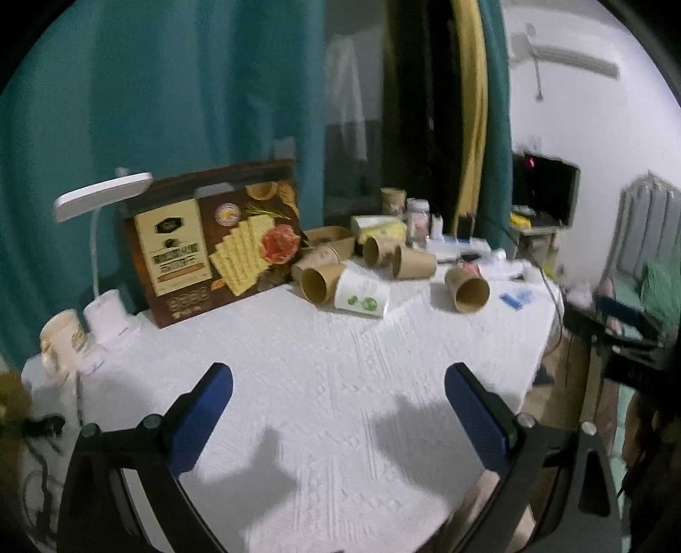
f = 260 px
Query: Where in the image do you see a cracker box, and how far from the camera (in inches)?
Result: x=213, y=238, 16.2 in
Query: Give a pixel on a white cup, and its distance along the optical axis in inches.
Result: x=361, y=294, 16.3 in
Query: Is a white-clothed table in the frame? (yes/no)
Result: yes
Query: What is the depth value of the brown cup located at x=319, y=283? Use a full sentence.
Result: From the look of it, the brown cup located at x=319, y=283 is 18.7 in from the camera.
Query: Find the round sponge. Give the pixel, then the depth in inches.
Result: This photo doesn't show any round sponge.
